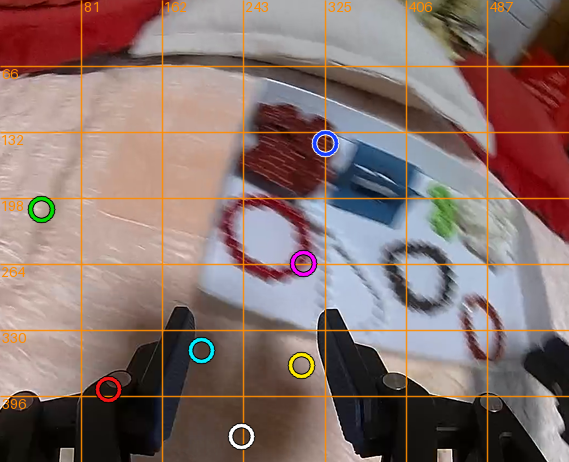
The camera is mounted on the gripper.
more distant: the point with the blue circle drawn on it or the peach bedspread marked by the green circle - The point with the blue circle drawn on it
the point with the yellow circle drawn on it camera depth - 0.191 metres
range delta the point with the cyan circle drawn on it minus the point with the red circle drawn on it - 0.107 metres
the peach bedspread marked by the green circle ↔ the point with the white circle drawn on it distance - 0.190 metres
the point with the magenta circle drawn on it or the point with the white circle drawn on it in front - The point with the white circle drawn on it
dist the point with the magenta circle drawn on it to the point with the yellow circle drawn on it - 0.069 metres
